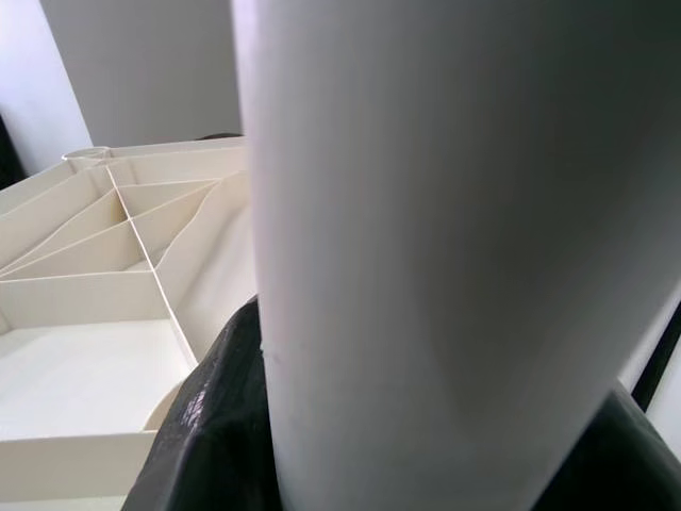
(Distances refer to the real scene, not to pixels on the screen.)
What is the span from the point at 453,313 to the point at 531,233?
0.013 meters

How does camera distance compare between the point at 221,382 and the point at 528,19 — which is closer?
the point at 528,19

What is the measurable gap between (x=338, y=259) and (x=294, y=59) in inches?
0.88

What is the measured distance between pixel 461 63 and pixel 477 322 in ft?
0.097

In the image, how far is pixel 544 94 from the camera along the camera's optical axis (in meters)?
0.041

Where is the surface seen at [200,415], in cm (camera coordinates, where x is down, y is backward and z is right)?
(2.2, -5.6, -1.9)

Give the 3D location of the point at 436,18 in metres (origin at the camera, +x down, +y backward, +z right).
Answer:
(-0.021, -0.040, 0.009)

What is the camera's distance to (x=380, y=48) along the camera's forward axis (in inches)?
1.65

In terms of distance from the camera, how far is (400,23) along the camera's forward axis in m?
0.041

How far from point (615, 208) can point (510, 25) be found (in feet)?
0.080

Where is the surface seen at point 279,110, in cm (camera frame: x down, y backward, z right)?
(-1.6, -4.8, -0.7)

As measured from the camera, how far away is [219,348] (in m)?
0.063

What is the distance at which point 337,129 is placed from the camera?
0.139 feet

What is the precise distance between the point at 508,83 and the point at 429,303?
2.6 centimetres

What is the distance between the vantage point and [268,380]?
6.1cm

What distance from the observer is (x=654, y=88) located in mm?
42

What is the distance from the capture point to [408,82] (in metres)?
0.043

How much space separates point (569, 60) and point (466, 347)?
3.4 cm

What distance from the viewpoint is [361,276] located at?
5.2 centimetres
